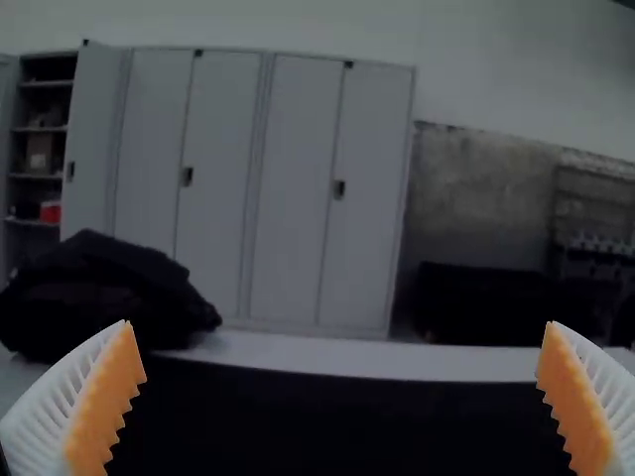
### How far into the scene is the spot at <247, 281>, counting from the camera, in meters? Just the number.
3.588

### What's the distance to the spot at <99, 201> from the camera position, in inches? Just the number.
131.5

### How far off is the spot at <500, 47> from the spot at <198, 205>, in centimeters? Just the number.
264.9

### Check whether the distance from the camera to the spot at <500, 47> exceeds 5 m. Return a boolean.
false

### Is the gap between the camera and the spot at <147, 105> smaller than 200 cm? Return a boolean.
false

